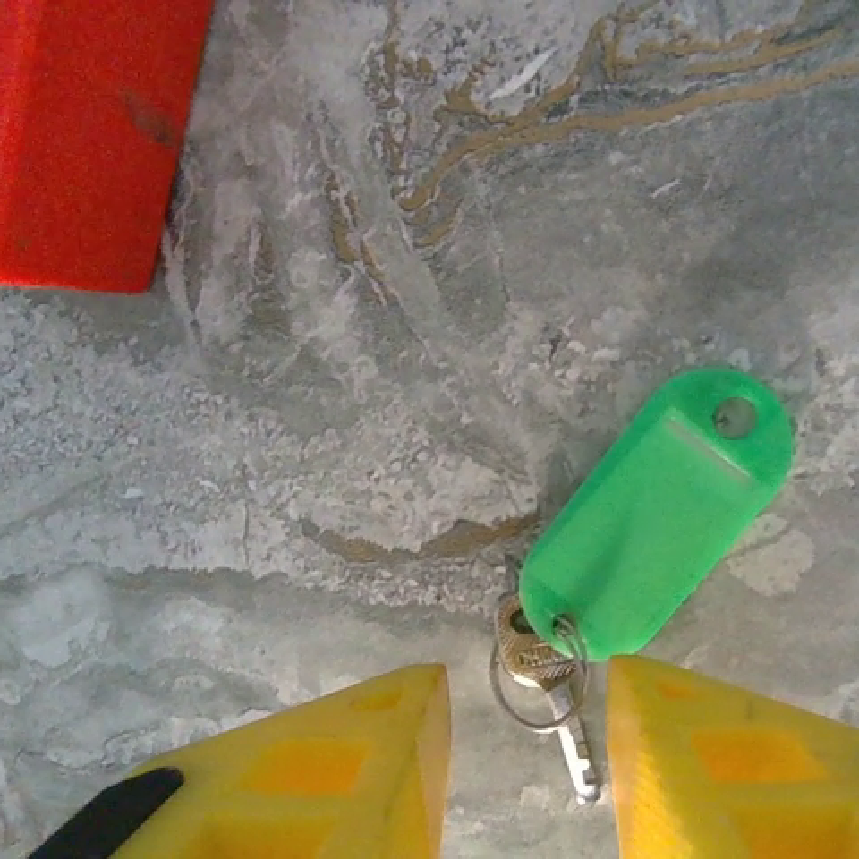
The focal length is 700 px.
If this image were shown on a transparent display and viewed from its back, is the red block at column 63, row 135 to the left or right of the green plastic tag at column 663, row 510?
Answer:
right
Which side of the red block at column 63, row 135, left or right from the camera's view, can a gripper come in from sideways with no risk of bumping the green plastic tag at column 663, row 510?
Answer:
left
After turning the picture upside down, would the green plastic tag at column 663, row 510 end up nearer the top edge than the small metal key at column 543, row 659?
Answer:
no
